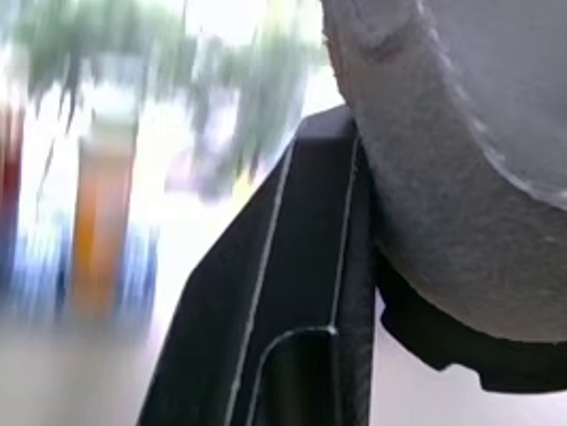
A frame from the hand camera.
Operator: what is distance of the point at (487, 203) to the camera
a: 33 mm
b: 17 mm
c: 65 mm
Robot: c
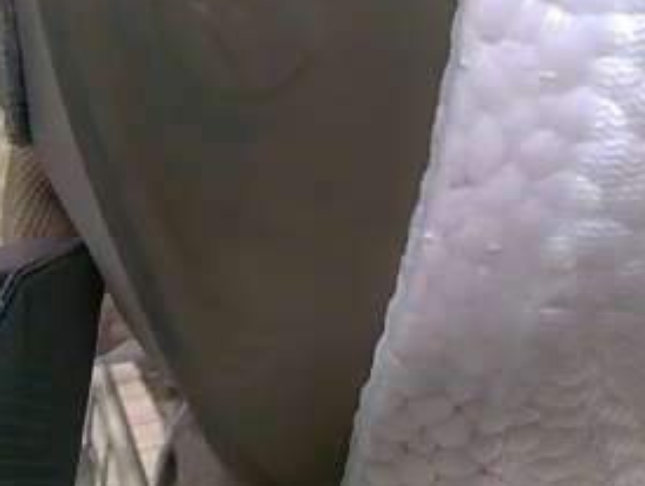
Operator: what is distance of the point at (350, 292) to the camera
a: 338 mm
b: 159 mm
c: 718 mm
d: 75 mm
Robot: d
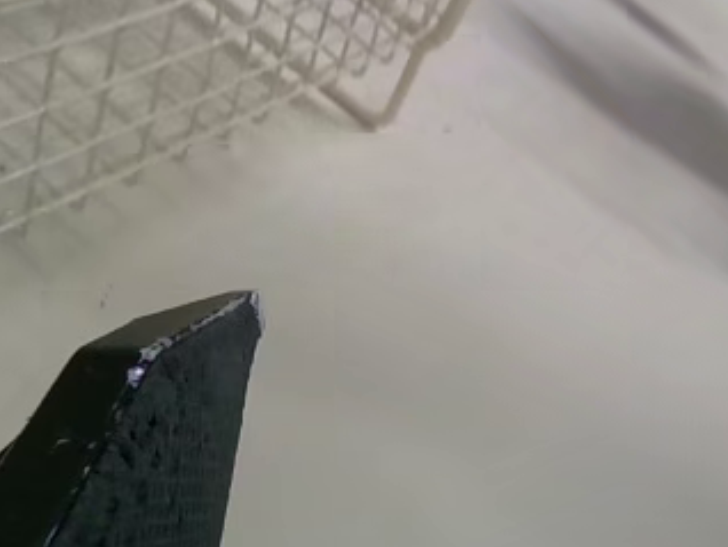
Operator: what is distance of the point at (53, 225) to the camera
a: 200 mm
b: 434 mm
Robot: a
